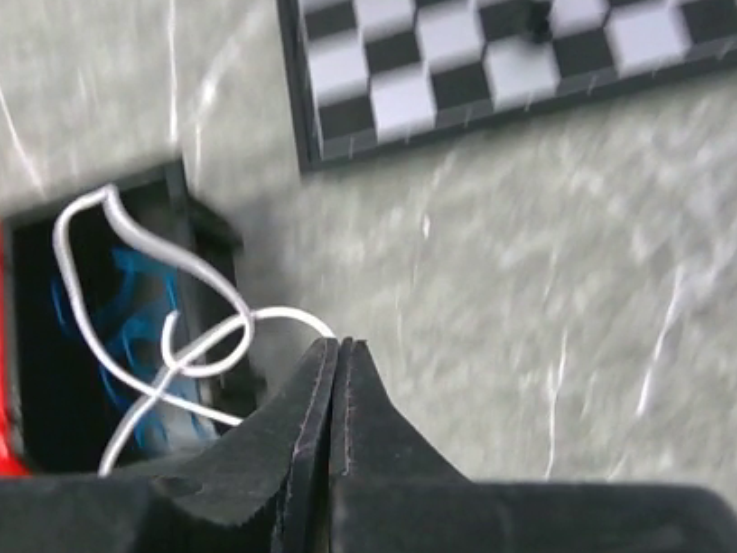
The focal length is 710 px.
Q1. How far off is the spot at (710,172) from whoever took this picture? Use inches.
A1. The camera is 15.3 in from the spot at (710,172).

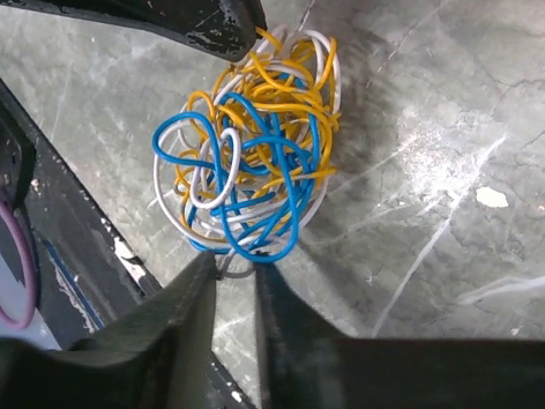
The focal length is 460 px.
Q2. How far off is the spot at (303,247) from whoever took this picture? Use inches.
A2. The camera is 6.8 in from the spot at (303,247).

